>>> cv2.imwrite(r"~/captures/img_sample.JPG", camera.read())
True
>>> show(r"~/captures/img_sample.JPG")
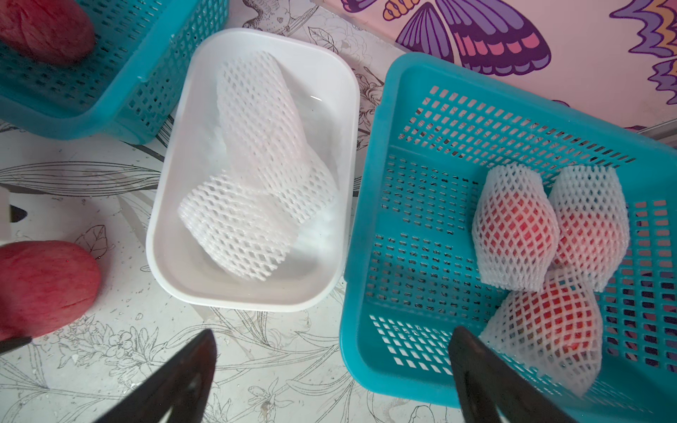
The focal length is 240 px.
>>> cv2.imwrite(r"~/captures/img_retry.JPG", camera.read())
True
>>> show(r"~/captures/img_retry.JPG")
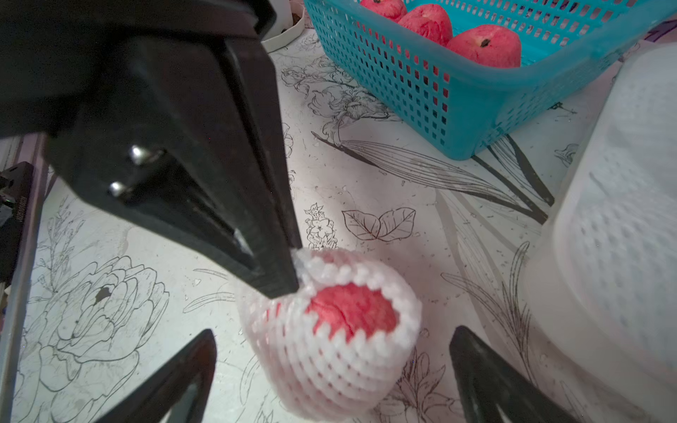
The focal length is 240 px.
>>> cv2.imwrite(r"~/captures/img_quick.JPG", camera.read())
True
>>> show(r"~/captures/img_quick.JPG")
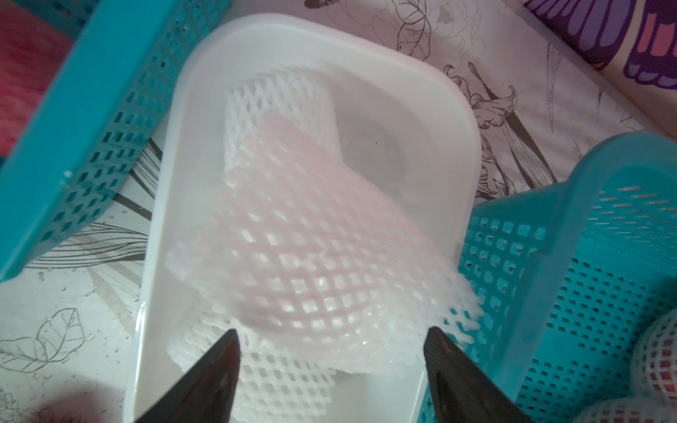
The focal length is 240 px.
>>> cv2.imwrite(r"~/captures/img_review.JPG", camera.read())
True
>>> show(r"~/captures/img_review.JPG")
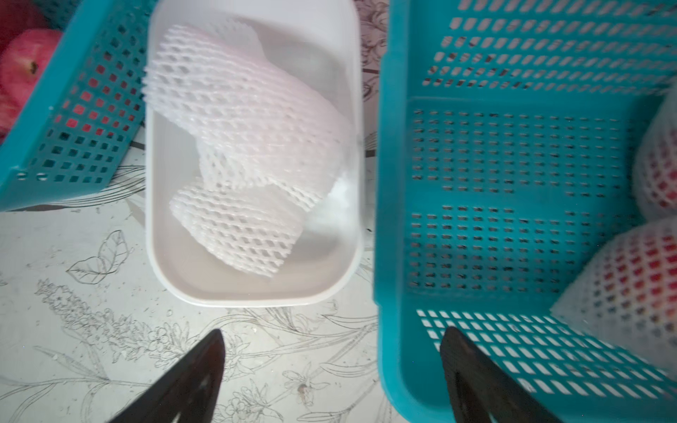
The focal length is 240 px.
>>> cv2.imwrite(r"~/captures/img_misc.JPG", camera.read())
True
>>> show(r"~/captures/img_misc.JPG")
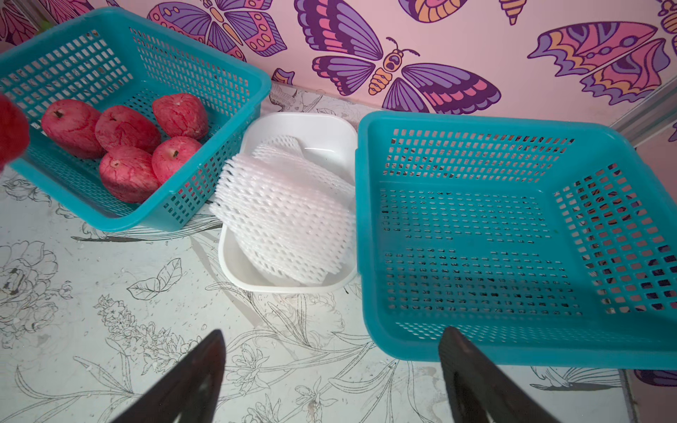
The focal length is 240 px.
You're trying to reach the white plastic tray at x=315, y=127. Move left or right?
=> Left.
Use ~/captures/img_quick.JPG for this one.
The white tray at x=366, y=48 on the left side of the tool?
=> No.
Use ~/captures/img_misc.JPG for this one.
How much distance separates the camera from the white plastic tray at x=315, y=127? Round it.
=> 15 inches.
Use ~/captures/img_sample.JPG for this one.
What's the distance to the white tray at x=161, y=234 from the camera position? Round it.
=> 8 inches.
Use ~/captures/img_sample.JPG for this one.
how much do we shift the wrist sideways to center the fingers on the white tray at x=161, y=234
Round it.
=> Left by 6 inches.
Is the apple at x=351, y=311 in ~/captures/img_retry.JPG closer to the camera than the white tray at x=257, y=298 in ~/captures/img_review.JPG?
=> Yes.
